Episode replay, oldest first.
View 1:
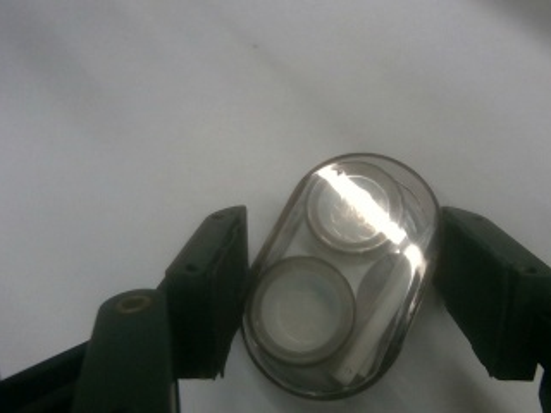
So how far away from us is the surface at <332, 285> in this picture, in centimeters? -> 9.2 centimeters from the camera.
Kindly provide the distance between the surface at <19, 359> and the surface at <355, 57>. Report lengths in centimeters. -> Somewhere around 14.2 centimeters.
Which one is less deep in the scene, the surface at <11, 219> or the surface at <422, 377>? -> The surface at <422, 377> is nearer.
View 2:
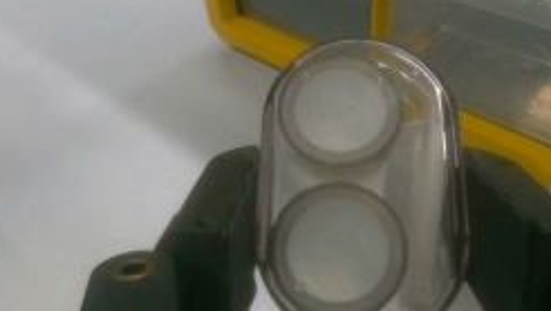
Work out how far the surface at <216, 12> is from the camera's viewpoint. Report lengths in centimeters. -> Around 33.9 centimeters.
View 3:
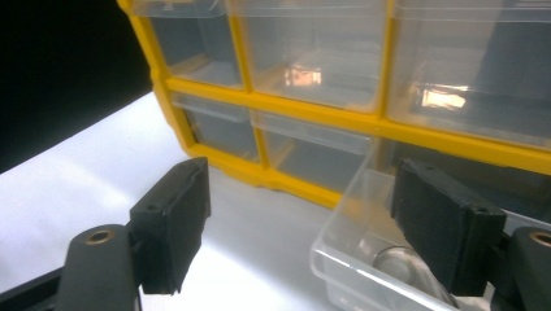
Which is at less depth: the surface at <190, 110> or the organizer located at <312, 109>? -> The organizer located at <312, 109> is the nearer one.
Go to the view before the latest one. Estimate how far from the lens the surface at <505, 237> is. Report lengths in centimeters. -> About 7.2 centimeters.
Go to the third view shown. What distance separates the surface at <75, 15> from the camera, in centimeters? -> The surface at <75, 15> sits about 45.9 centimeters away.
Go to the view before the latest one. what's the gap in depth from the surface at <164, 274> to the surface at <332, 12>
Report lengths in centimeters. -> 21.8 centimeters.
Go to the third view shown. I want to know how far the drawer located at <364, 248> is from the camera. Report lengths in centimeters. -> Approximately 25.3 centimeters.
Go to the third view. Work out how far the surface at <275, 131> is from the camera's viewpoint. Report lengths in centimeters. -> It's 25.8 centimeters away.
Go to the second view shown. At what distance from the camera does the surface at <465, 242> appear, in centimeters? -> Estimated at 8.0 centimeters.
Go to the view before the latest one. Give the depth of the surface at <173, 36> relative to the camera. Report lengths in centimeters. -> The surface at <173, 36> sits about 38.1 centimeters away.
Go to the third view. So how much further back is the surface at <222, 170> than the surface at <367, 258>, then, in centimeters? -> The gap is 11.1 centimeters.
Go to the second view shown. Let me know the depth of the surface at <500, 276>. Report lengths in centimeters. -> It's 7.4 centimeters away.
